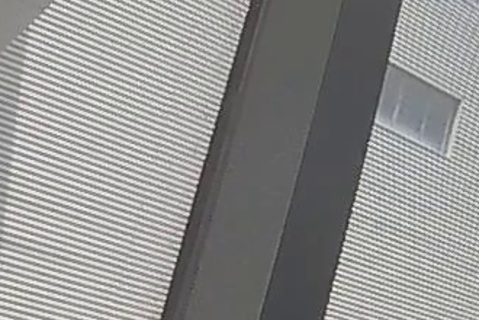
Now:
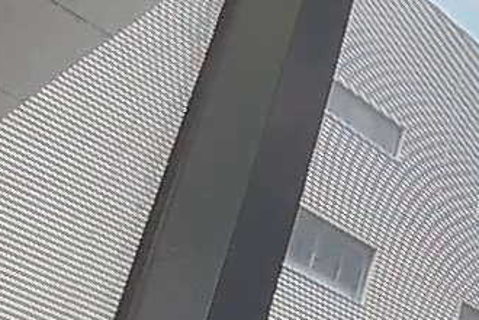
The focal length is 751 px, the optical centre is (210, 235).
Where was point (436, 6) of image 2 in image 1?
out of view
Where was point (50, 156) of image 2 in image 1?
[129, 13]
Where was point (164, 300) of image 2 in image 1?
[257, 150]
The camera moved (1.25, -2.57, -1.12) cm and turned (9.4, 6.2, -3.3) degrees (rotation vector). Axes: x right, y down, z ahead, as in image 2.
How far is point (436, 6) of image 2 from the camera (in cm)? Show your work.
In image 1: out of view, so can't triangulate
Depth by eye ≈ 112.2 cm
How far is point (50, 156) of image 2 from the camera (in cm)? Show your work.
In image 1: (129, 13)
Lens distortion: too large to triangulate
Depth by eye ≈ 76.2 cm
